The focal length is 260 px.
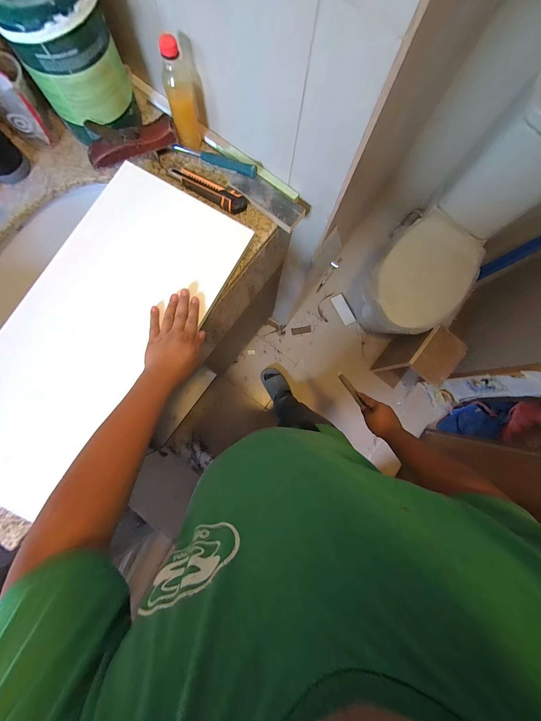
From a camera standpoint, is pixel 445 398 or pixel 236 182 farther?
pixel 445 398

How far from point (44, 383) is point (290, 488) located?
564 millimetres

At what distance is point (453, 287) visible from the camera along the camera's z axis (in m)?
1.014

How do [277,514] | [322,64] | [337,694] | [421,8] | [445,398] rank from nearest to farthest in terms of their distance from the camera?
[337,694]
[277,514]
[421,8]
[322,64]
[445,398]

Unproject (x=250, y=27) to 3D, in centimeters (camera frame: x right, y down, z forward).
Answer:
(-3.3, -56.0, 42.9)

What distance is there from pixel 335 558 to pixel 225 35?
2.504ft

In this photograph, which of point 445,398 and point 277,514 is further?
point 445,398

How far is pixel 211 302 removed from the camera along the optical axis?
0.512 meters

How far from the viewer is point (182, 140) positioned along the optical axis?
0.567 meters

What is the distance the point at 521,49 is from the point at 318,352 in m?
1.257

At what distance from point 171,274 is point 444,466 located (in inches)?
26.24

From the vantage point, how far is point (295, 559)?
0.193 metres

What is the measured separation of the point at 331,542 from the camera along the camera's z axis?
0.196 meters

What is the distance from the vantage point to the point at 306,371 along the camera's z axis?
4.741 ft

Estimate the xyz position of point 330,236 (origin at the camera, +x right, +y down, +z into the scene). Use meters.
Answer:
(0.166, -0.341, 0.702)

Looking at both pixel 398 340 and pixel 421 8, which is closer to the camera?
pixel 421 8

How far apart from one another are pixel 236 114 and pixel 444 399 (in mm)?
1409

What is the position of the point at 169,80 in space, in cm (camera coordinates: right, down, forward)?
(-18.5, -51.5, 46.9)

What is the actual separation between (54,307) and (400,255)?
3.792 ft

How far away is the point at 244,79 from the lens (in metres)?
0.486

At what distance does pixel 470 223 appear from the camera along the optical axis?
1.214m

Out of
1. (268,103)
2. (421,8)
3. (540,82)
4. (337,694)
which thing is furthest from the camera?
(540,82)

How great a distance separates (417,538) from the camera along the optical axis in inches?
7.22
